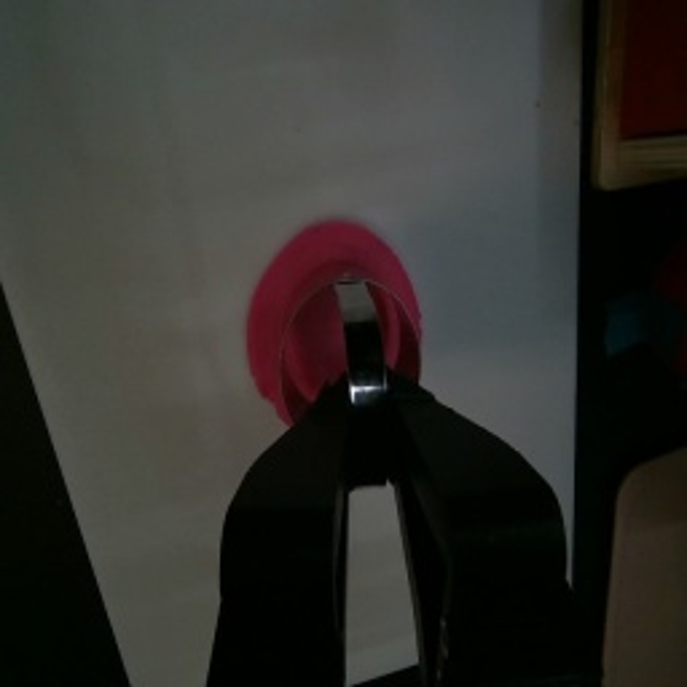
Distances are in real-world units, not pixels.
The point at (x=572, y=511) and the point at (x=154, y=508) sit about 25.1 cm from each other.
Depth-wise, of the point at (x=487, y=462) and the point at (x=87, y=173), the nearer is the point at (x=487, y=462).
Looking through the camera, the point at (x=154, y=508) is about 21.7 cm away.
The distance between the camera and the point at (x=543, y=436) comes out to 25.0 cm.
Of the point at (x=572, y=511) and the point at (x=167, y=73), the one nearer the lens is the point at (x=167, y=73).
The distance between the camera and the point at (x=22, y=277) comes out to 18.1 cm.
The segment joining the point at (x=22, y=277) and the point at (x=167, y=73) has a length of 9.2 cm.
